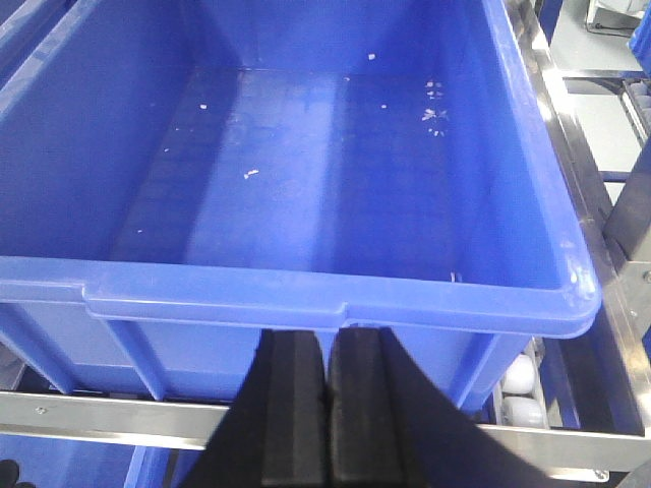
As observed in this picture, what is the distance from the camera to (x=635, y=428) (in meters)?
0.340

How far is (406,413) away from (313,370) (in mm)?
20

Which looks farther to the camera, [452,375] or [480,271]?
[480,271]

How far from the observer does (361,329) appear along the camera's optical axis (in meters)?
0.111

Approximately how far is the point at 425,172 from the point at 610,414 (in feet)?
0.900

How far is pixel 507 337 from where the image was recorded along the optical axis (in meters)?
0.265

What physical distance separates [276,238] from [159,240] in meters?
0.109

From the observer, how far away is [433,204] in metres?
0.502

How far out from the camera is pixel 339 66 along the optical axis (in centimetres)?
65.0

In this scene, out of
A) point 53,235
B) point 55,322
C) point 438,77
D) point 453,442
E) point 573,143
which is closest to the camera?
point 453,442

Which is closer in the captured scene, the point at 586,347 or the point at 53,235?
the point at 53,235

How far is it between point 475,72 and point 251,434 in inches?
16.53

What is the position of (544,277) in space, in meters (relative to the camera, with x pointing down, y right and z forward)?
(0.025, 0.110, 0.254)

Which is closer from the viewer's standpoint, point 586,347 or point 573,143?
point 586,347

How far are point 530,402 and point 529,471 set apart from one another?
339mm

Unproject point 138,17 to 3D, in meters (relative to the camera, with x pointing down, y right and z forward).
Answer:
(-0.205, -0.183, 0.499)

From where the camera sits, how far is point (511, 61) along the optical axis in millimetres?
358

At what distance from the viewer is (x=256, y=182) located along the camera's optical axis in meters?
0.525

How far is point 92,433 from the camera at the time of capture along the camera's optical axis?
1.230 ft

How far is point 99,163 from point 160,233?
84 millimetres

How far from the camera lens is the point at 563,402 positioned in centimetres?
39.2

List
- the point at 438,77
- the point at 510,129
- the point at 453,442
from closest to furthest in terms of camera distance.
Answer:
the point at 453,442 < the point at 510,129 < the point at 438,77

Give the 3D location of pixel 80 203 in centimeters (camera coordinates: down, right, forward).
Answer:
(-1.8, -19.4, 40.4)
